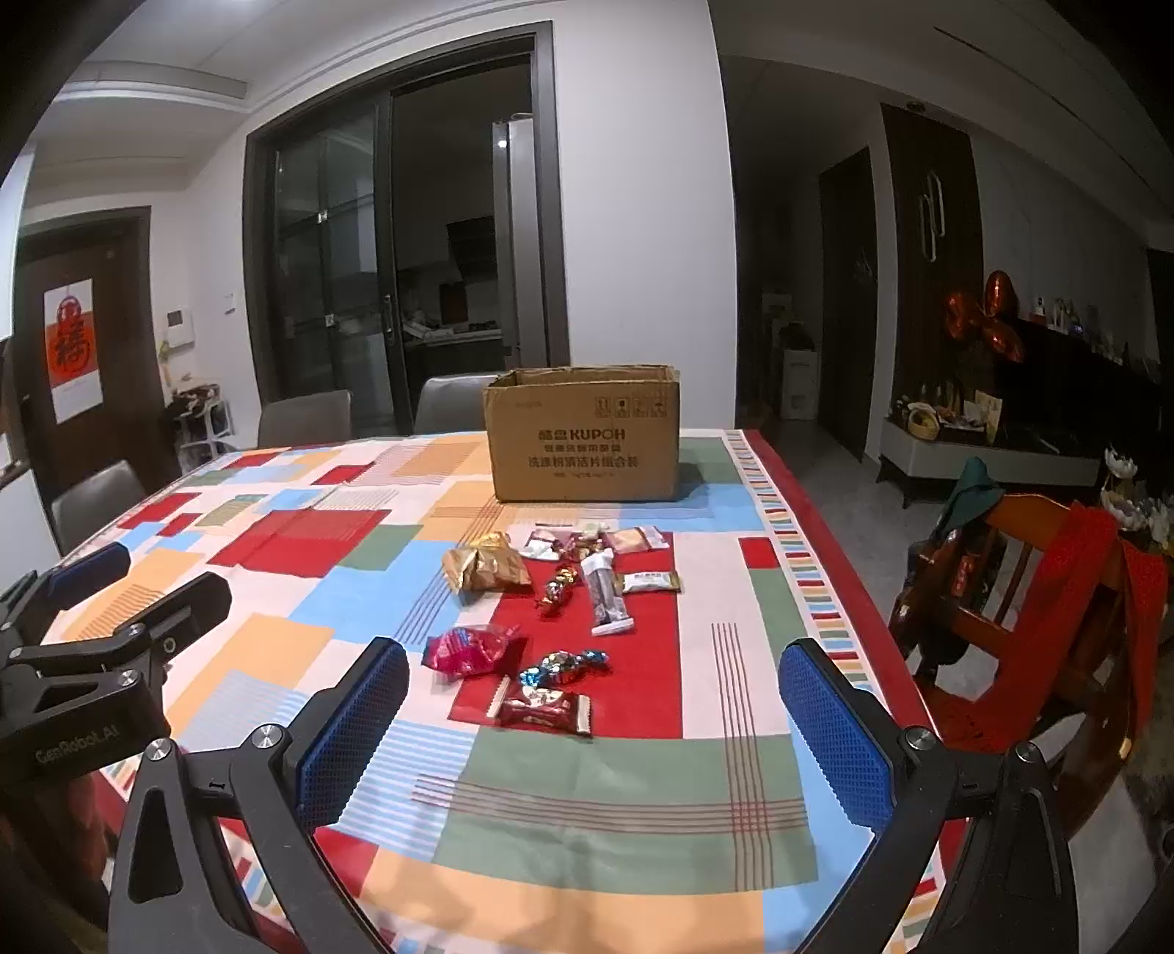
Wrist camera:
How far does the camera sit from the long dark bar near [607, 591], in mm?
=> approx. 376 mm
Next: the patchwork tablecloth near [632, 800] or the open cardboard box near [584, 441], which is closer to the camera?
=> the patchwork tablecloth
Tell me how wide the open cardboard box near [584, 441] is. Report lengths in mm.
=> approx. 232 mm
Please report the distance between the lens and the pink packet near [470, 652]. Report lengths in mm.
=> approx. 307 mm
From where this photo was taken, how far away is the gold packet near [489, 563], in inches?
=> approx. 15.6 in
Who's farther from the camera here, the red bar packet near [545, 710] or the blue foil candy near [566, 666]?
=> the blue foil candy
